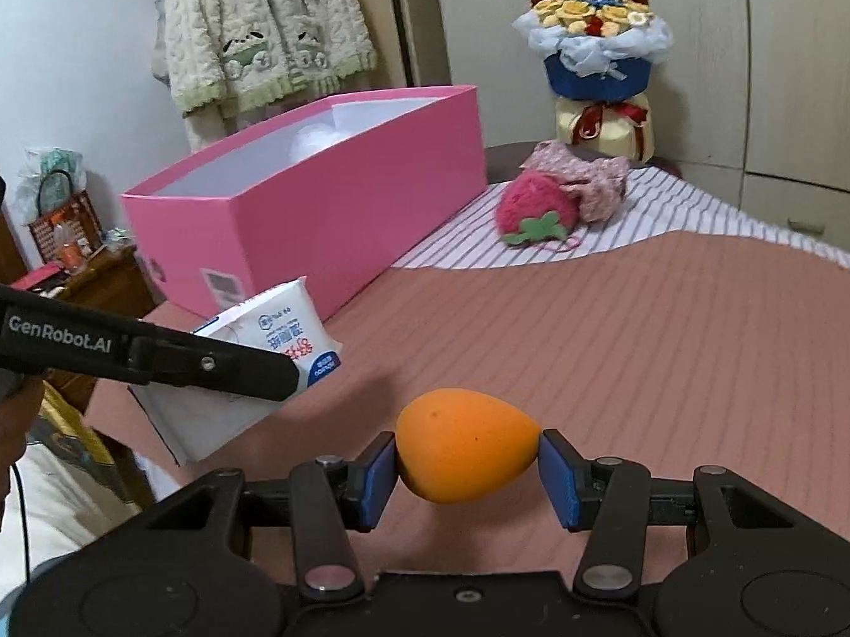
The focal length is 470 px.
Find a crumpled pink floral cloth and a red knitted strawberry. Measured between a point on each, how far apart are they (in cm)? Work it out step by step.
Crumpled pink floral cloth: pixel (587, 174), depth ≈ 32.6 cm
Red knitted strawberry: pixel (534, 209), depth ≈ 34.2 cm
Gap across the image ≈ 4.5 cm
Depth gap = 34.2 - 32.6 = 1.6 cm
Total distance = √(gap across the image² + depth gap²) = √(4.5² + 1.6²) = 4.8 cm
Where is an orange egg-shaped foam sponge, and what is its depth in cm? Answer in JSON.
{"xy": [466, 453], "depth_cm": 12.9}
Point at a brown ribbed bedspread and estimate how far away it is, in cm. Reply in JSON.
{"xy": [681, 345], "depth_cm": 25.6}
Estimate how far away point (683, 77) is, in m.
0.81
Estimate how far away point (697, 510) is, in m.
0.08
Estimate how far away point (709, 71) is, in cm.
77.8
